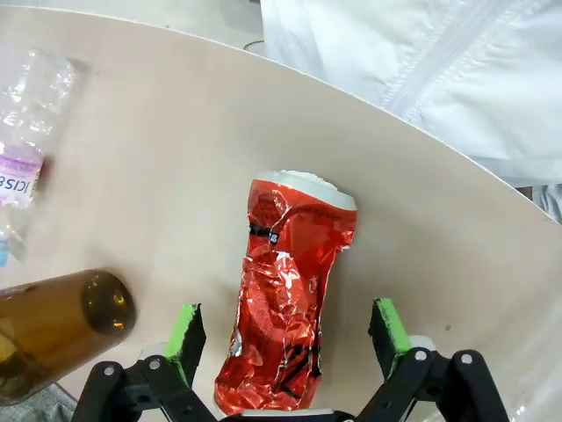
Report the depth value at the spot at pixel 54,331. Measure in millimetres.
about 123 millimetres
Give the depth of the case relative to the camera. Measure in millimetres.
not in the image
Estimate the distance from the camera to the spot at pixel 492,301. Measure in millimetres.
about 165 millimetres
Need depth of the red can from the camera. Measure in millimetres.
about 141 millimetres
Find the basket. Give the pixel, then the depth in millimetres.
not visible
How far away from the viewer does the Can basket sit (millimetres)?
not in the image
